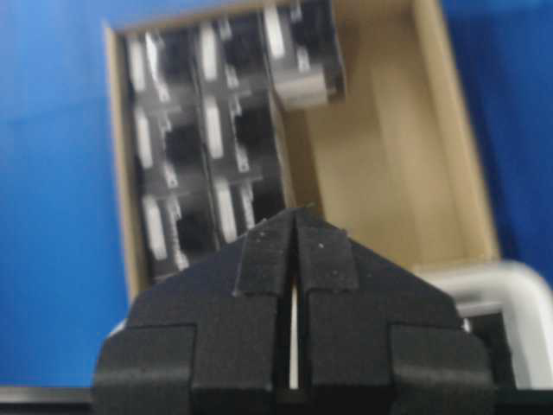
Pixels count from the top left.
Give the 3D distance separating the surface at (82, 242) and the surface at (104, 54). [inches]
6.0 inches.
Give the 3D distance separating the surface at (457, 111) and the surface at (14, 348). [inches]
14.2 inches.
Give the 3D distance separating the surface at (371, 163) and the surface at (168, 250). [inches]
6.3 inches.
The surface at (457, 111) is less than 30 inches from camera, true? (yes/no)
Yes.
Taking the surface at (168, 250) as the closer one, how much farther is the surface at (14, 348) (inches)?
2.3 inches.
